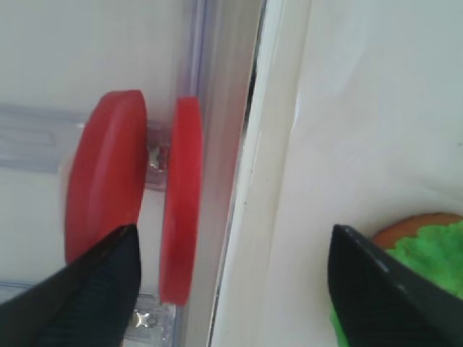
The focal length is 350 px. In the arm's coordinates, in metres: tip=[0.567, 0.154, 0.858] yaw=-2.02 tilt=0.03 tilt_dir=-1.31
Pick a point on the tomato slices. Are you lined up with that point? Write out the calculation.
Tomato slices: at (137, 195)
Where the gripper would land: (229, 161)
Gap right in the image ≈ -0.044 m
Gap up in the image ≈ -0.007 m
Image right, in the arm's axes = (cos(yaw), sin(yaw)) = (cos(-2.02), sin(-2.02)) = (-0.434, -0.901)
Image up, in the arm's axes = (-sin(yaw), cos(yaw)) = (0.901, -0.434)
Move = gap right × image right + gap up × image up = -0.044 × (-0.434, -0.901) + (-0.007) × (0.901, -0.434) = (0.013, 0.043) m
Target = tip + move = (0.567, 0.154) + (0.013, 0.043) = (0.580, 0.197) m
Length of the move = √(0.013² + 0.043²) = 0.045 m
Lined up (within 0.02 m)? 0.045 ≥ 0.02, so no
